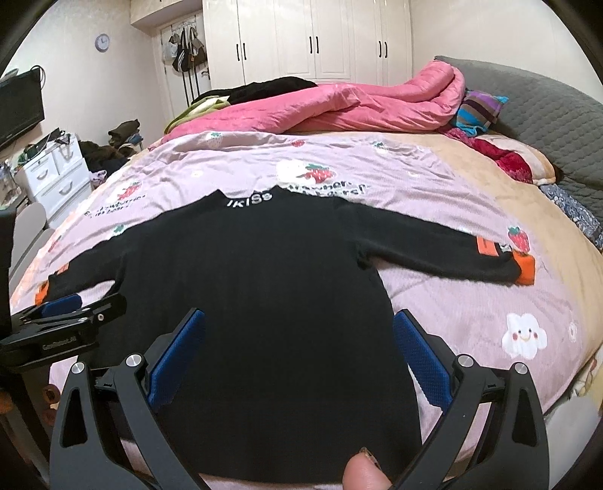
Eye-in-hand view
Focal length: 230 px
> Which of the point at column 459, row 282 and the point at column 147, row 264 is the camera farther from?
point at column 147, row 264
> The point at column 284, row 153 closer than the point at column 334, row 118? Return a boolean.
True
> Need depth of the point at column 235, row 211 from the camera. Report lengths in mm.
429
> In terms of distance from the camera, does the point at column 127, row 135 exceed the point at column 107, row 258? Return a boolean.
True
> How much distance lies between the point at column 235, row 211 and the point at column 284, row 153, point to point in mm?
333
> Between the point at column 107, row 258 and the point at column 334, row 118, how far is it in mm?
977
